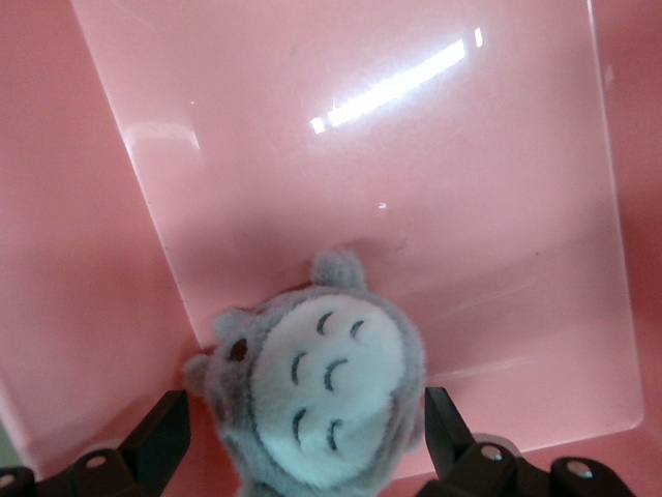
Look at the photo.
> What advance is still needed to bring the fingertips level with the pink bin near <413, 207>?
I'd say 38 millimetres.
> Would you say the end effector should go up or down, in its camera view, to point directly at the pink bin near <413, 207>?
Up.
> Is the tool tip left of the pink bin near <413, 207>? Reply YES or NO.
YES
